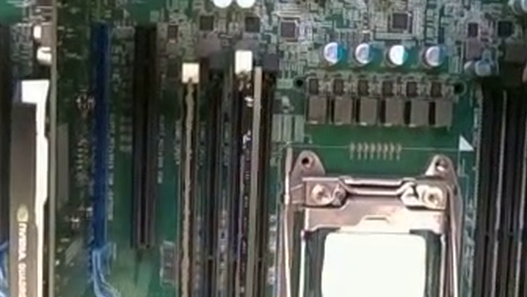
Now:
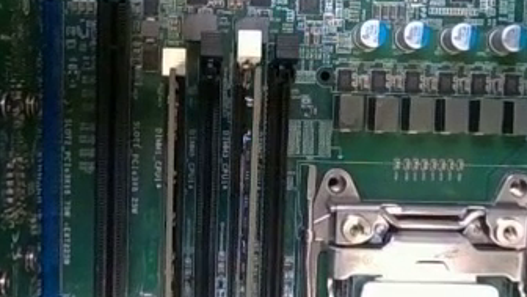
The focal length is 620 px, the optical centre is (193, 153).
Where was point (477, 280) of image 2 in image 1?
[410, 232]
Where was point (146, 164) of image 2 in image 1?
[168, 146]
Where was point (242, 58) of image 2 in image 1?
[238, 70]
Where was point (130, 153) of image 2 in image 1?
[157, 138]
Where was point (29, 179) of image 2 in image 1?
[89, 155]
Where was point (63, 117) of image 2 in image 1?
[109, 112]
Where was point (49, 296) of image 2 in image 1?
[98, 241]
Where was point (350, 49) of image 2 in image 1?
[317, 63]
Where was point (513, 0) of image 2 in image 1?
[437, 28]
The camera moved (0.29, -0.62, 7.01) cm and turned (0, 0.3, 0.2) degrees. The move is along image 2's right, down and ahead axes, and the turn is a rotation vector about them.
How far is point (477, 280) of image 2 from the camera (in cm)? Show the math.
Match in image 1: (410, 232)
Lens distortion: small
Corrected for the turn = (410, 232) rotated by (0, -0.3, -0.2) degrees = (407, 231)
Parallax in x = 407 − 477 = -70 px
Pixels from centre = 407 − 193 = 214 px
Depth = (focal length × move right − pixels from centre × move ahead) ÷ parallax = (620 × 0.29 − 214 × 7.01) ÷ (-70) = (179.8 − 1500.14) ÷ (-70) = -1320.34 ÷ (-70) = 18.9 cm
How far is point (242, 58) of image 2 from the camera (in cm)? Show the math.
Match in image 1: (238, 70)
Lens distortion: small
Corrected for the turn = (238, 70) rotated by (0, -0.3, -0.2) degrees = (234, 70)
Parallax in y = 70 − 58 = 12 px
Pixels from centre = 70 − 153 = -83 px
Depth = (focal length × move down − pixels from centre × move ahead) ÷ parallax = (620 × (-0.62) − (-83) × 7.01) ÷ 12 = (-384.4 − (-581.83)) ÷ 12 = 197.43 ÷ 12 = 16.5 cm
